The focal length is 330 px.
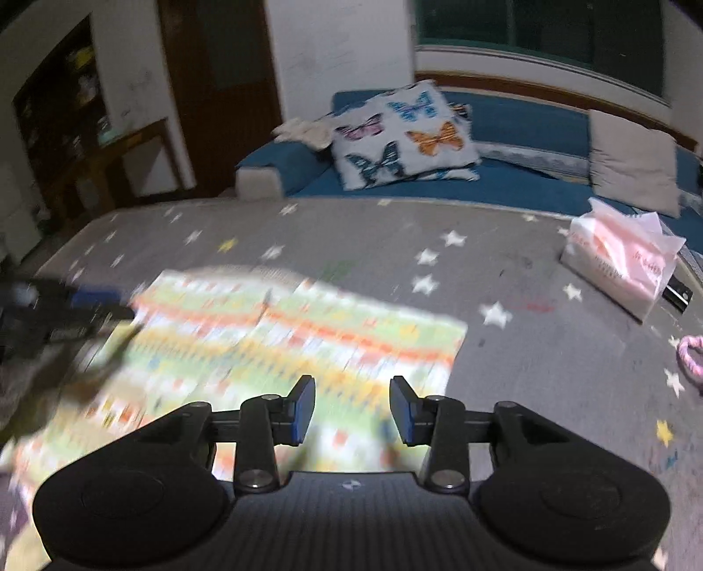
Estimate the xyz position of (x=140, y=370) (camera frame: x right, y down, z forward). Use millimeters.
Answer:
(-191, 61, 249)

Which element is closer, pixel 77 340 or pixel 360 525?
pixel 360 525

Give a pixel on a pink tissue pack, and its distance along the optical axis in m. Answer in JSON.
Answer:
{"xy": [624, 264], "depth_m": 0.231}

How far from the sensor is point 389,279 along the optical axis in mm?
311

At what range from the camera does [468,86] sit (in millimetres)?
1489

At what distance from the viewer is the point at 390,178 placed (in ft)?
4.130

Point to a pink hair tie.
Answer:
(692, 356)

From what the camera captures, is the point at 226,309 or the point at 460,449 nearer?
the point at 460,449

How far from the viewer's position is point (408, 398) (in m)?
0.104

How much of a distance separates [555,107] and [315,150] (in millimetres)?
1219

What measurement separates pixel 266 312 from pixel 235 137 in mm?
2195

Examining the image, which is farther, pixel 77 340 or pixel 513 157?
pixel 513 157

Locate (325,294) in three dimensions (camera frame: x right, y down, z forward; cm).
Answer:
(-2.3, -0.9, 30.1)

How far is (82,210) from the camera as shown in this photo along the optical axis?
110.11 inches

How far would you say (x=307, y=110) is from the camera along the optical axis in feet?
5.473

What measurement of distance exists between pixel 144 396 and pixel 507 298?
0.330m

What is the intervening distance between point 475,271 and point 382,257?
0.320ft

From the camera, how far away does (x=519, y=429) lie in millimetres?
72

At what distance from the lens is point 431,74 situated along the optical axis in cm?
153.5
